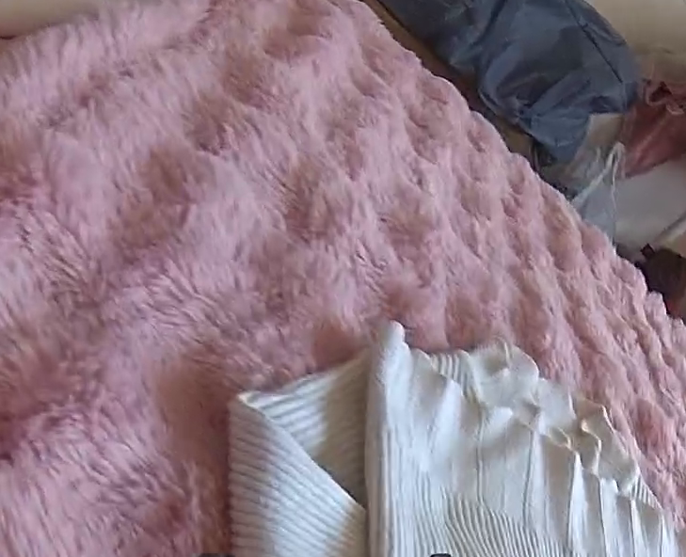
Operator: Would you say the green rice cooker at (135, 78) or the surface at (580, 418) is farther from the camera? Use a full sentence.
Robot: There isn't a green rice cooker in this view.
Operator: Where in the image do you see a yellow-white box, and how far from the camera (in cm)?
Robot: I don't see the yellow-white box anywhere in the frame.
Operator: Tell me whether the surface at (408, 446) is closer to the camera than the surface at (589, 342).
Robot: Yes.
